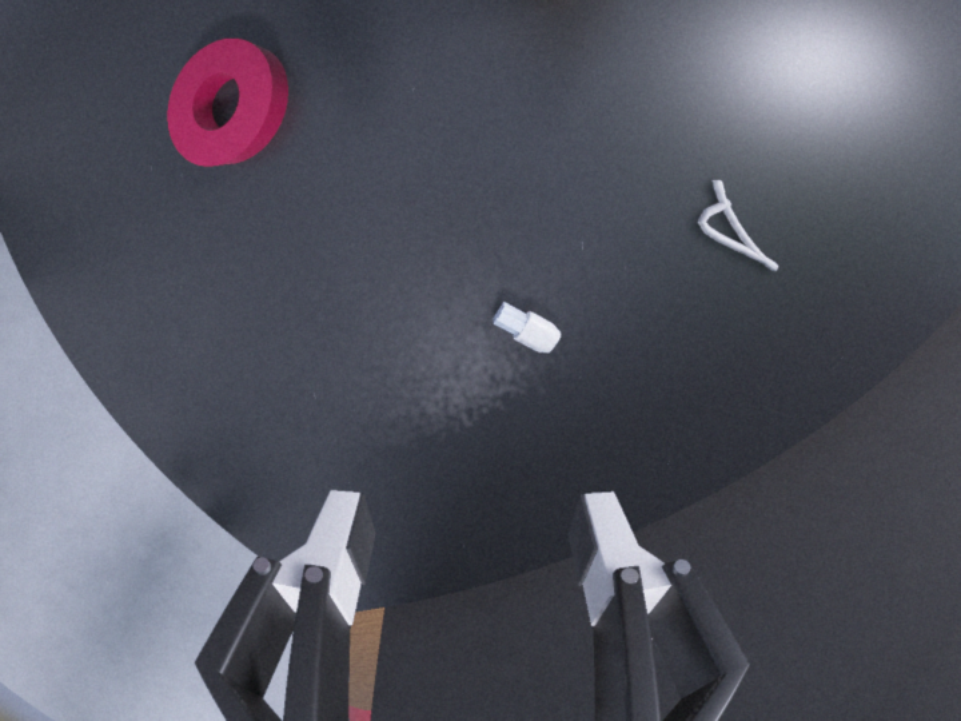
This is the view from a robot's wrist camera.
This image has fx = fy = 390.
Is the plug at (527, 327) on the gripper's right or left side?
=> right
Determine the vertical component, in the gripper camera image, of the plug at (527, 327)'s offset from the gripper's pointing line. Give it in cm.
=> up by 1.0 centimetres
In the approach direction, what's the distance between the fingertips and the plug at (527, 327)? Give it in cm.
=> around 11.7 centimetres
The gripper should point straight at the roll of tape at (251, 112). How far must it move in each in-plane direction? Give it in cm.
=> left by 10.9 centimetres; up by 13.4 centimetres
